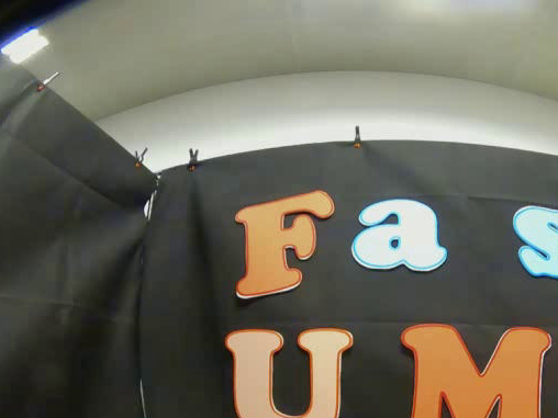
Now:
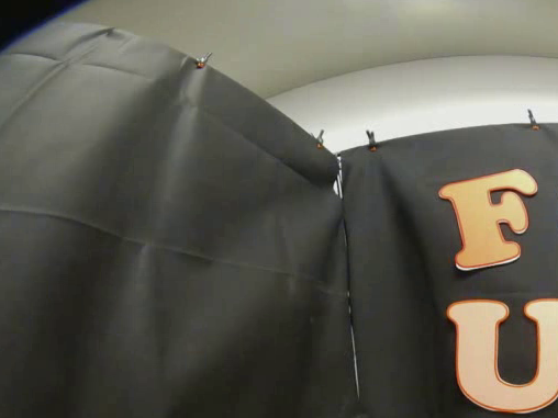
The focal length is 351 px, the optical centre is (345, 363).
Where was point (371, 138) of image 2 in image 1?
[193, 157]
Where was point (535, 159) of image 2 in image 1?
[343, 179]
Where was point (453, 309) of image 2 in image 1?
[230, 339]
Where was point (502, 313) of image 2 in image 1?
[277, 343]
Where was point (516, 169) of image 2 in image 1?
[318, 190]
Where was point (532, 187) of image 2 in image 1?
[328, 209]
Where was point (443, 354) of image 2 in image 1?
[225, 383]
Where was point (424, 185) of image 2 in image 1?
[224, 208]
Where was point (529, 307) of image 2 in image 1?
[303, 337]
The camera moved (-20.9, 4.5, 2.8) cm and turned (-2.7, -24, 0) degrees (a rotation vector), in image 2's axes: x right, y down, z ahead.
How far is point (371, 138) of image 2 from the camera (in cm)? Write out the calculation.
In image 1: (193, 157)
Lens distortion: too large to triangulate
Depth by eye ≈ 105.1 cm
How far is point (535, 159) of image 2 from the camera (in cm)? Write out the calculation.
In image 1: (343, 179)
Lens distortion: too large to triangulate
Depth by eye ≈ 75.1 cm
